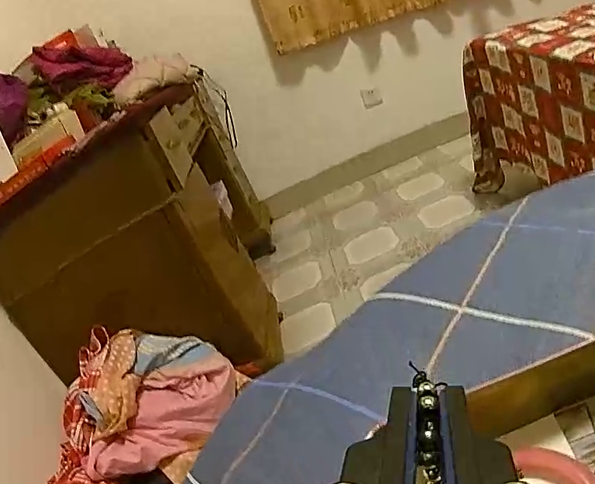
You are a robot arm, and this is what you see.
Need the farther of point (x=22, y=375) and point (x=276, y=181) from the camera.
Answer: point (x=276, y=181)
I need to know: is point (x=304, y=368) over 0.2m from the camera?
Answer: yes
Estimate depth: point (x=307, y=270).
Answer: 1.78m
